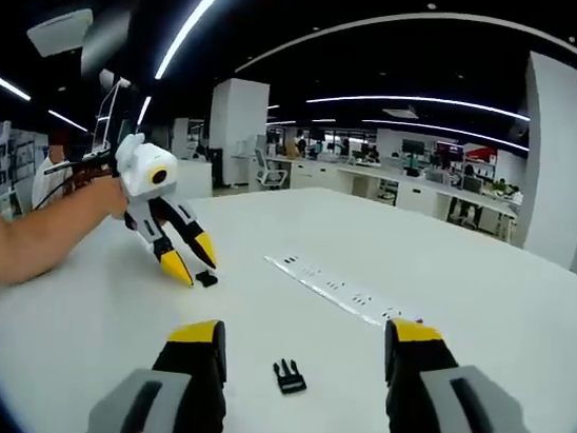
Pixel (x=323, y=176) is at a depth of 9.1 feet.
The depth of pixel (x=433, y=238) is 1.5 feet.
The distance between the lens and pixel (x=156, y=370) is 0.2 feet.
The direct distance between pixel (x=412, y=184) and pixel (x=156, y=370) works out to 7.5 feet.
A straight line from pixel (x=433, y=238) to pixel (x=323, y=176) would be 7.9 feet long.
